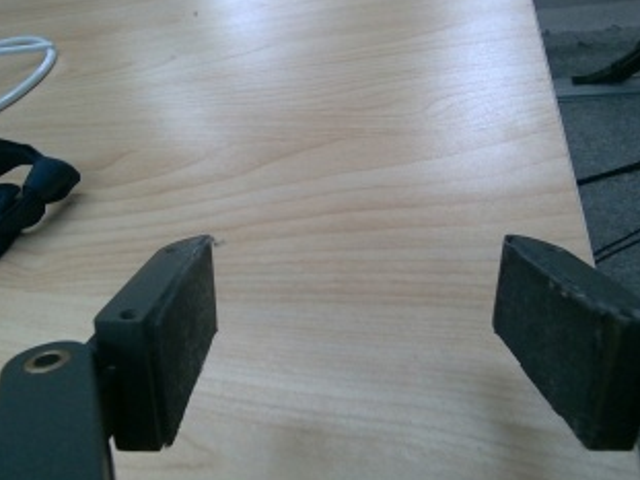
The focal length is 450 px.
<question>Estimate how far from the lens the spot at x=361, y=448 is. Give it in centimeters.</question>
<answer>Somewhere near 11.6 cm.</answer>
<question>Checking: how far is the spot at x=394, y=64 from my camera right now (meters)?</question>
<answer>It's roughly 0.229 m from the lens.</answer>
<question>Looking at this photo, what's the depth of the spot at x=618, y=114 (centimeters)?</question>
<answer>The spot at x=618, y=114 sits about 119.2 cm away.</answer>
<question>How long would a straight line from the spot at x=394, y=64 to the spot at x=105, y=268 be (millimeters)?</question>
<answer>About 168 mm, straight-line.</answer>
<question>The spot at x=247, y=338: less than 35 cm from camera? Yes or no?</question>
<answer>Yes</answer>
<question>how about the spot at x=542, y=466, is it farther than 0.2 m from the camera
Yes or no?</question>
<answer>No</answer>
